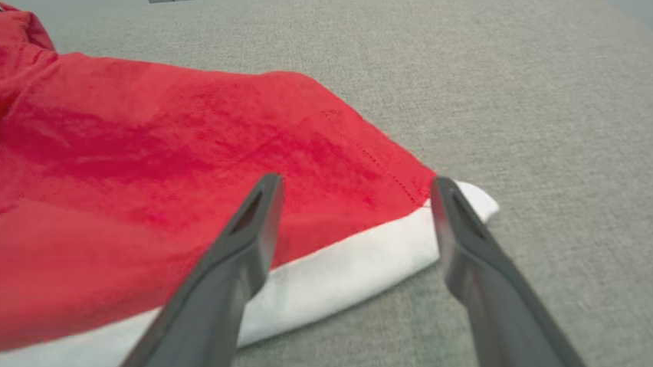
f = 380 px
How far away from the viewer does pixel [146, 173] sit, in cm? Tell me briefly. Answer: The distance between the lens and pixel [146, 173] is 16.2 centimetres.
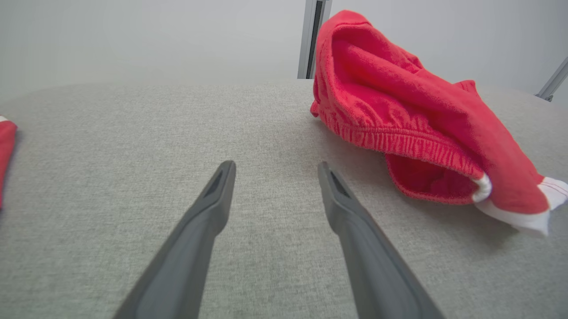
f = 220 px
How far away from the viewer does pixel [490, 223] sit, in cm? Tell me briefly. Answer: The distance between the lens and pixel [490, 223] is 17.0 centimetres.
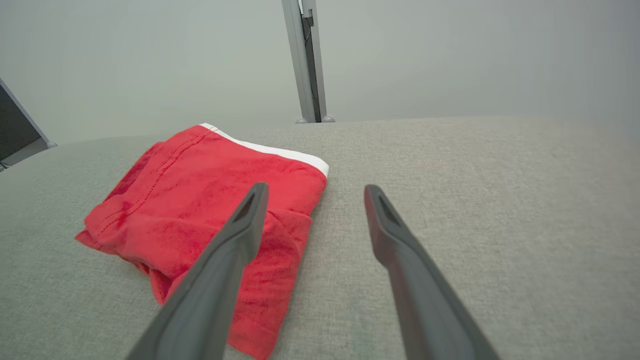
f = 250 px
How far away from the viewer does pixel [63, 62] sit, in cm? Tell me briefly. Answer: The distance between the lens and pixel [63, 62] is 68.9 centimetres.
